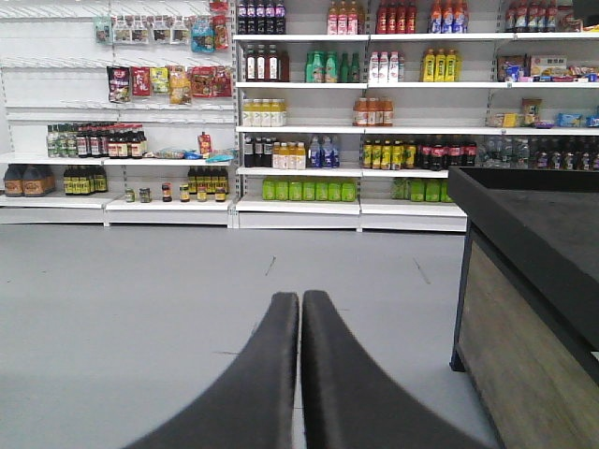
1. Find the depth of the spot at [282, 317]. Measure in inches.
About 4.0 in.
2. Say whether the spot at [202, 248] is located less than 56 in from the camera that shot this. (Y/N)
N.
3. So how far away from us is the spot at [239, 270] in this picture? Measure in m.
About 2.526 m.
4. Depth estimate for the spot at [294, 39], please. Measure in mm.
About 3023 mm.
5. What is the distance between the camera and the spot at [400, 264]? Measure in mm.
About 2647 mm.
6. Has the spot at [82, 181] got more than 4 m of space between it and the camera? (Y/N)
N.
